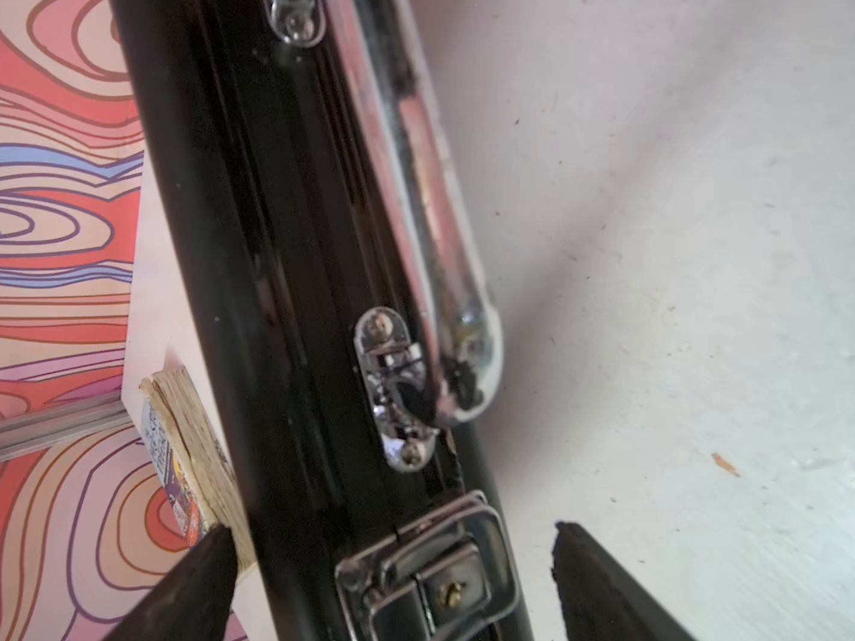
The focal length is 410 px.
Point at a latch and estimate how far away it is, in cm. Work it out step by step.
Pixel: (428, 587)
Edge pixels: (350, 635), (509, 548)
Size in pixels = √((509 − 350)² + (635 − 548)²) = 181 px
Physical size ≈ 4.0 cm
Depth = focal length × physical size / size in pixels = 410 × 4.0 / 181 = 9.1 cm
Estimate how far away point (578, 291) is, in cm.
16.8
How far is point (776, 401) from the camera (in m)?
0.13
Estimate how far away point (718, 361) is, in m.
0.14
